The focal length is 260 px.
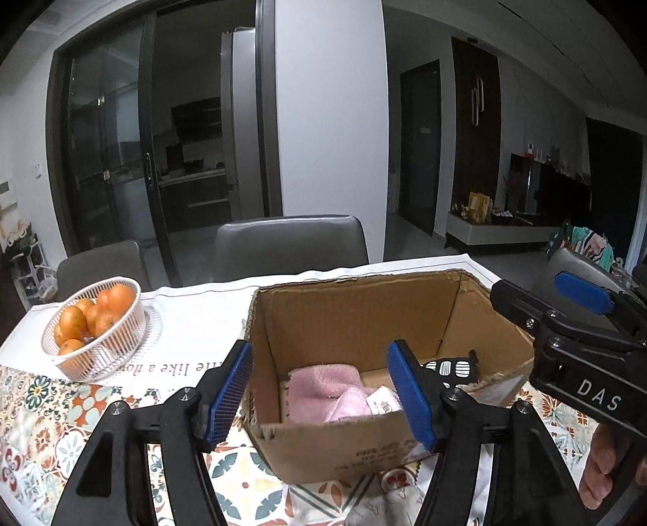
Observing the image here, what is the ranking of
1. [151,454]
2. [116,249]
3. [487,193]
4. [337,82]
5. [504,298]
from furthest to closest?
[487,193]
[337,82]
[116,249]
[151,454]
[504,298]

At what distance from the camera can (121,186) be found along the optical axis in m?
1.13

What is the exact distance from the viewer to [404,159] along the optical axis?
125.18 inches

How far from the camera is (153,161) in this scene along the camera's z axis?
1.12 metres

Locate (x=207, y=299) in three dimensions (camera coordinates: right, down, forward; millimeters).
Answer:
(-237, 72, 484)

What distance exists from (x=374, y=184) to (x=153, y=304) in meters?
1.20

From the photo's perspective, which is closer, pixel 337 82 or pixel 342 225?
pixel 342 225

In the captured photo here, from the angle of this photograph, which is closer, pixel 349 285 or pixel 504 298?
pixel 504 298

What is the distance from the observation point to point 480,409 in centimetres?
6.3

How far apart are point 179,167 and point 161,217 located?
2210 millimetres

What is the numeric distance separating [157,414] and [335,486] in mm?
216

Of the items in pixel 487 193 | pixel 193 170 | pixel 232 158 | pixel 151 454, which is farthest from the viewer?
pixel 193 170

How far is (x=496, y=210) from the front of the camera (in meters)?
2.22

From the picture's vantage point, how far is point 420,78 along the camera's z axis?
2.33 meters

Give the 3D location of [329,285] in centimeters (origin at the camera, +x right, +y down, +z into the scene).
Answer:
(0.5, 2.1, 24.5)

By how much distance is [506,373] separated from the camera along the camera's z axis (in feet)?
0.43

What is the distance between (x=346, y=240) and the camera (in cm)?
59.9

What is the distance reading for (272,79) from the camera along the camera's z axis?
1006mm

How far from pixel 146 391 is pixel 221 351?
138 mm

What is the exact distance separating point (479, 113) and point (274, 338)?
279.3cm

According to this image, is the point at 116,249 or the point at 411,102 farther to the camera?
the point at 411,102

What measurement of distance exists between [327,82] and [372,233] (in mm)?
879

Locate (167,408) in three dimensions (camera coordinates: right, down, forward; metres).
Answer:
(-0.051, 0.047, 0.062)
